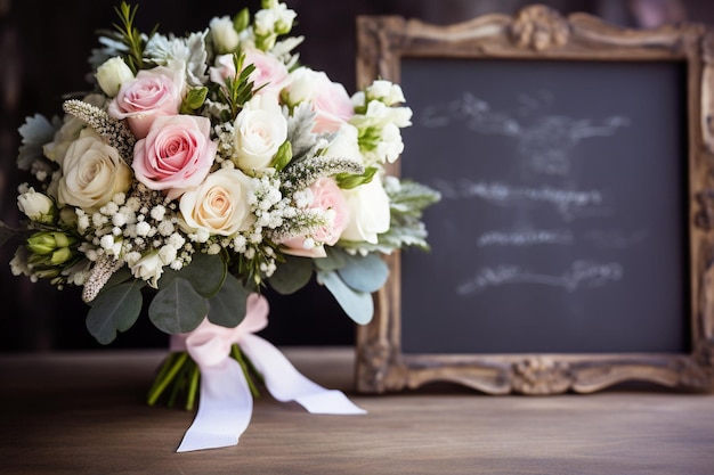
Give me the width of the pink rose @ x=175, y=154, please. Use cm.
Answer:
6.4 cm
Camera distance of the white rose @ x=91, y=172? Use cm.
Answer:
73.5 cm
Which of the pink rose @ x=175, y=154 and the ribbon tail @ x=293, y=381 is at the greater distance from the camera?
Answer:
the ribbon tail
